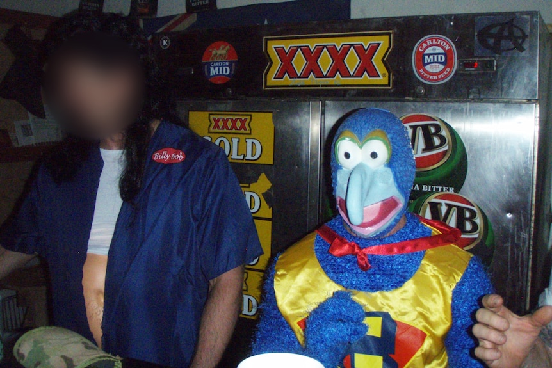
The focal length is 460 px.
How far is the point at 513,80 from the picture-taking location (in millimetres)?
1398

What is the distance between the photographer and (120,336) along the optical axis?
3.75 feet

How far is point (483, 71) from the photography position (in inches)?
56.2

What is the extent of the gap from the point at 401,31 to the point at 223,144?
801mm

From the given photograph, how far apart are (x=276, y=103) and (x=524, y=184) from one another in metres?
0.89

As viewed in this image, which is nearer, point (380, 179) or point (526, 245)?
point (380, 179)

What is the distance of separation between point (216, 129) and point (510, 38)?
1.10 metres

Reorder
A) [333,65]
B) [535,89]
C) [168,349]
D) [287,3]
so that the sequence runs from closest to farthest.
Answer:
[168,349]
[535,89]
[333,65]
[287,3]

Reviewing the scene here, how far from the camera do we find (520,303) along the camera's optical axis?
4.75 ft

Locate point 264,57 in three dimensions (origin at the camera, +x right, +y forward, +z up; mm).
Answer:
(-45, 1758, 484)

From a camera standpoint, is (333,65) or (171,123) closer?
(171,123)

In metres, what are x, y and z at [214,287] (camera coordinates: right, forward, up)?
(-0.16, 1.16, -0.26)

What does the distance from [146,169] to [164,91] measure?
24 centimetres

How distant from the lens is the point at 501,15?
1.39m

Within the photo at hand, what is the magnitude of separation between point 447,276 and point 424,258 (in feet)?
0.19

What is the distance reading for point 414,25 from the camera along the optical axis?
150 centimetres

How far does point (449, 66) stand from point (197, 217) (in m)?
0.93

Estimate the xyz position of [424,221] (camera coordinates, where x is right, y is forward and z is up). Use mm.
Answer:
(361, 1118, -90)

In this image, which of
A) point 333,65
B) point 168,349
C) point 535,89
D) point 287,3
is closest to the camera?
point 168,349

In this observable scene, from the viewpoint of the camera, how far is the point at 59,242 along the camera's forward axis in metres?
1.23

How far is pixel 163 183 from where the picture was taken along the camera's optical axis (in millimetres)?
1164

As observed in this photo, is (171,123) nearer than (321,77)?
Yes

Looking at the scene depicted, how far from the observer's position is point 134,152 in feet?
3.89
